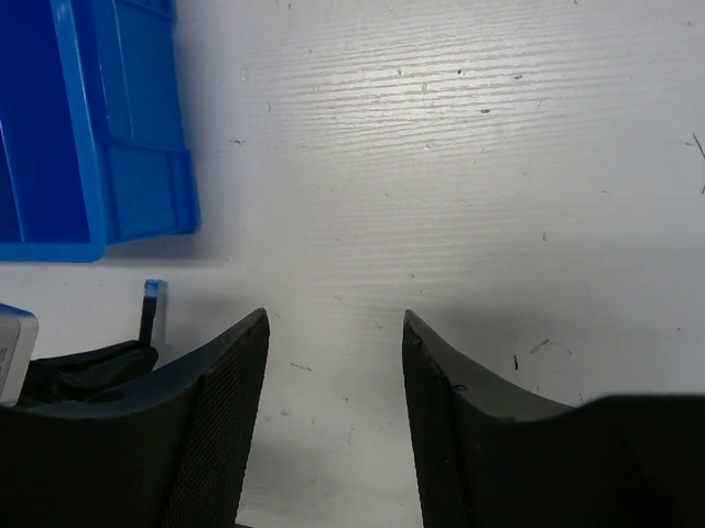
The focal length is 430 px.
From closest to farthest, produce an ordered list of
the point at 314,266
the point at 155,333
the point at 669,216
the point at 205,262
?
the point at 669,216, the point at 314,266, the point at 205,262, the point at 155,333

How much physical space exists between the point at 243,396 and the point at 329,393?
0.185 meters

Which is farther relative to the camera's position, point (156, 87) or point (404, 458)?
point (404, 458)

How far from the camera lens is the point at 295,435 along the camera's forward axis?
1.013ft

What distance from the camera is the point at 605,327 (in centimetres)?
23.0

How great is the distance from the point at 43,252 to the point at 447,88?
9.35 inches

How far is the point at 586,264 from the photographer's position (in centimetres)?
22.7

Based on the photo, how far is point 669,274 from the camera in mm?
216

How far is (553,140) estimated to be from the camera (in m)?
0.220

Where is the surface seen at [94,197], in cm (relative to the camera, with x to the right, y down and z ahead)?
(-12.9, -3.7, 21.4)

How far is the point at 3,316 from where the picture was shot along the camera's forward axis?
0.165 m

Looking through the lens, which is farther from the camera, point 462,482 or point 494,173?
point 494,173

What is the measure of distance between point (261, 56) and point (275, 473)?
0.289 metres

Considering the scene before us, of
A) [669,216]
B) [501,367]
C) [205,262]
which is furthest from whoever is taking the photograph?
[205,262]

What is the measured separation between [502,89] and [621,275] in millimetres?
115

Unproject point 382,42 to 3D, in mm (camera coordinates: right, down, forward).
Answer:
(16, -126, 236)

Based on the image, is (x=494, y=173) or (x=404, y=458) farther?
(x=404, y=458)

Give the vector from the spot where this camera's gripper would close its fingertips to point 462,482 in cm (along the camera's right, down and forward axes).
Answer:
(2.4, 1.8, -7.9)

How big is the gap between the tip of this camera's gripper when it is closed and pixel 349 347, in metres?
0.135

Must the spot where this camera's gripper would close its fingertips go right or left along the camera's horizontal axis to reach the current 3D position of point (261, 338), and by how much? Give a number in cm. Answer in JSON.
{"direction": "left", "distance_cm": 2.3}

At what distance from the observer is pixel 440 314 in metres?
0.257

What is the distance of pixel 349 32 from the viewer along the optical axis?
240 mm

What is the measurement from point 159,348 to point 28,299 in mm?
141

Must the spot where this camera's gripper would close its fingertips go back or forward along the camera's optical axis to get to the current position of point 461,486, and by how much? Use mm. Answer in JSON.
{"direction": "back", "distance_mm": 78}

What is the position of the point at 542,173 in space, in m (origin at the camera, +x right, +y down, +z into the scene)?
(0.099, -0.051, 0.224)

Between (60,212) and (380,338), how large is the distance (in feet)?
0.753

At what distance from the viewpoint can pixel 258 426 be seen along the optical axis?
0.318 metres
